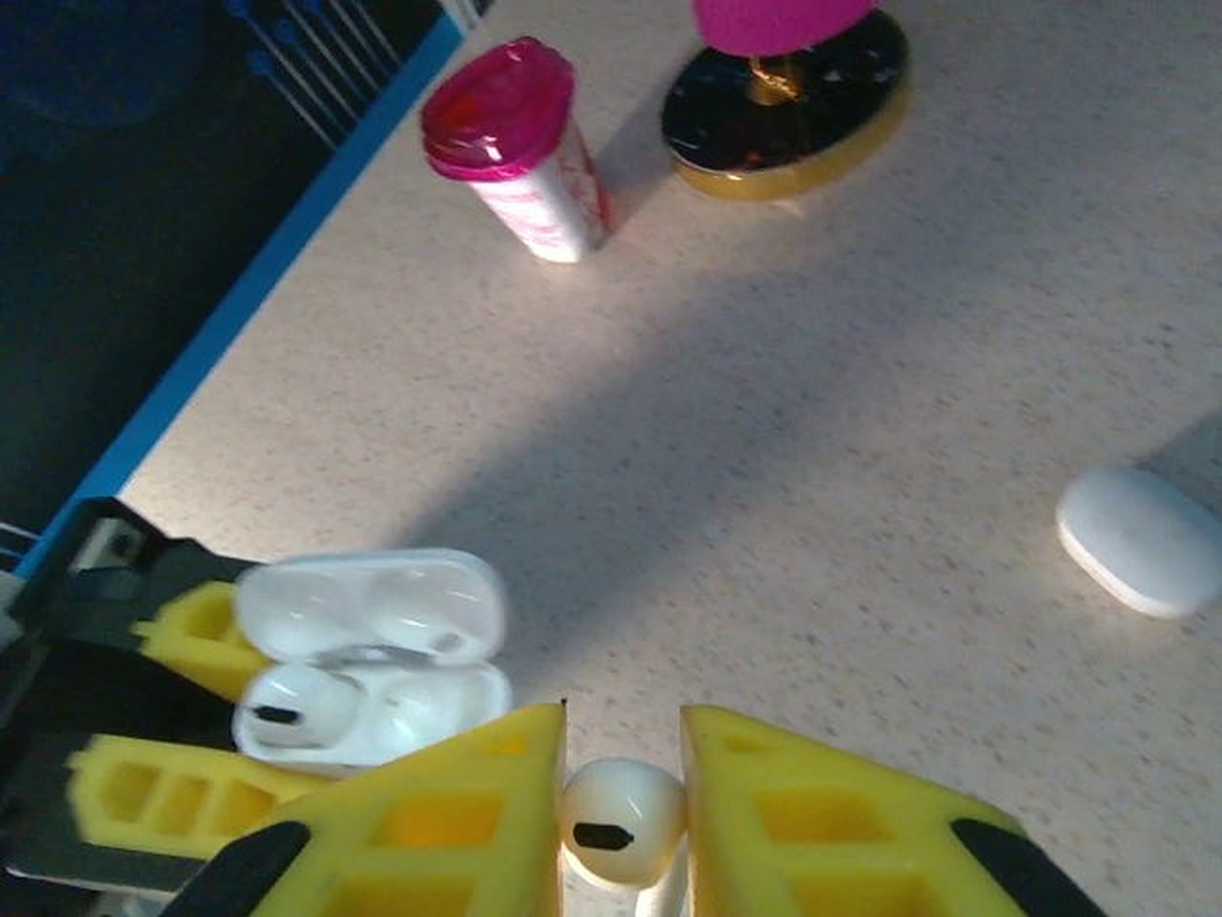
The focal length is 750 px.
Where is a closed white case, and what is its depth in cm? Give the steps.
Pixel: (1140, 541)
Edge pixels: (1108, 591), (1180, 490)
Size in the image = √((1180 - 1108)² + (591 - 490)²) = 124 px
Actual size ≈ 4.5 cm
Depth = focal length × actual size / size in the image = 750 × 4.5 / 124 = 27.2 cm
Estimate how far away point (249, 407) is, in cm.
56.4
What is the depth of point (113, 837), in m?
0.139
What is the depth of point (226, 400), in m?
0.580
